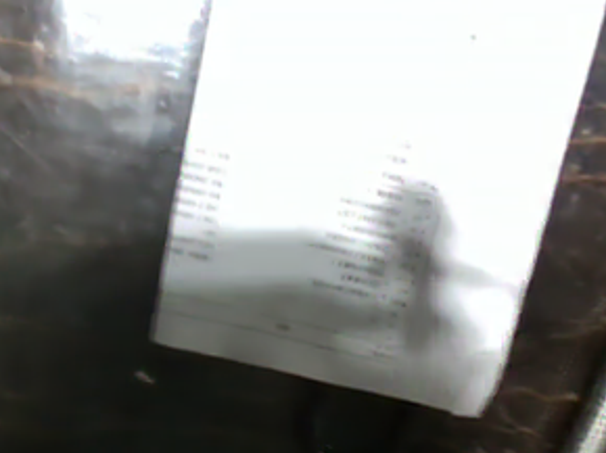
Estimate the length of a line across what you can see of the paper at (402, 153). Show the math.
Actual size: about 15.3 cm
Opposite edges: (191, 111), (554, 183)
Size in the image = sqrt((554 - 191)^2 + (183 - 111)^2) = 370 px
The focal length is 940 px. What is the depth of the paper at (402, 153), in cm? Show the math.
Depth = focal length * actual size / size in the image = 940 * 15.3 / 370 = 38.9 cm
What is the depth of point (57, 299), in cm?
40.9
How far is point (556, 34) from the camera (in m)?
0.381
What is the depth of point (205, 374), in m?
0.421
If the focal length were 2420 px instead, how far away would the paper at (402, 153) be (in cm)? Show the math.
Depth = focal length * actual size / size in the image = 2420 * 15.3 / 370 = 100.1 cm
